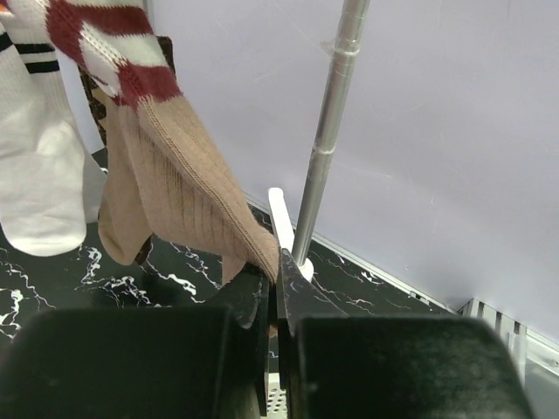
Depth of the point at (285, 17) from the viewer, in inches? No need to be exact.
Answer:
19
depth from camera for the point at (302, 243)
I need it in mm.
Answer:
472
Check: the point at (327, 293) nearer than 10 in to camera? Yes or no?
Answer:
no
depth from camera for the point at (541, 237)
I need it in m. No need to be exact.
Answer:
0.46
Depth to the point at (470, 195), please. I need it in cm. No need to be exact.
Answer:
48
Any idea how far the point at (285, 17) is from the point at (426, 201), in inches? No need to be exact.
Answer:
13
